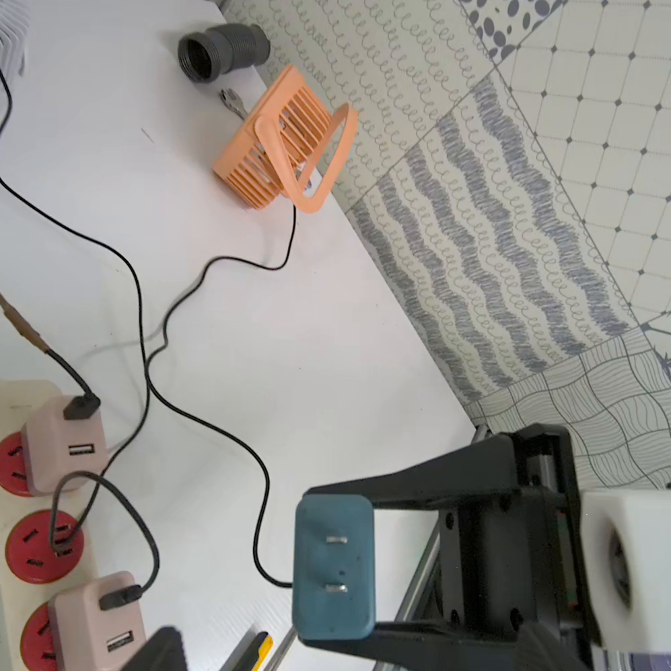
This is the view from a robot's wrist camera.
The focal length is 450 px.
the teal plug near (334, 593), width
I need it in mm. 26
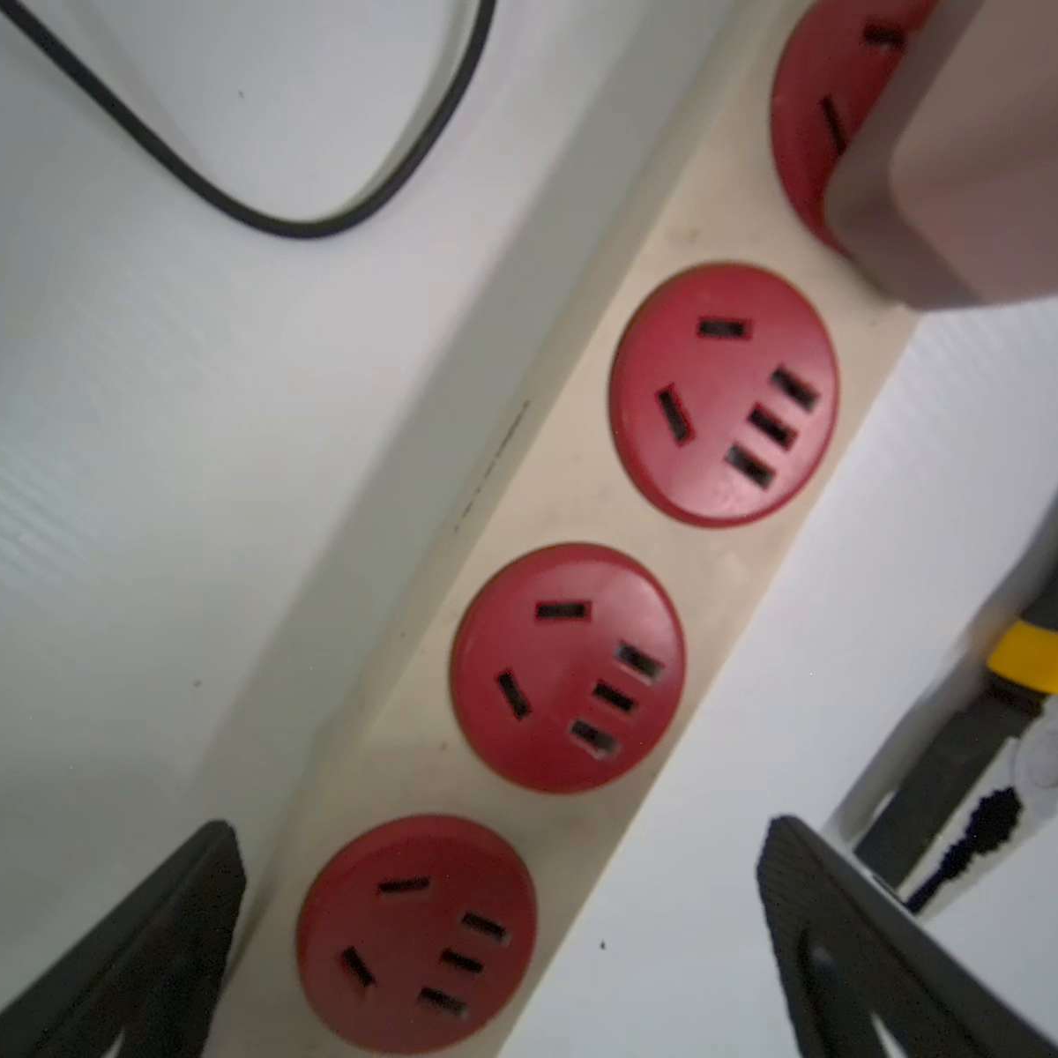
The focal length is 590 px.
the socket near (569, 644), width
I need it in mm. 35
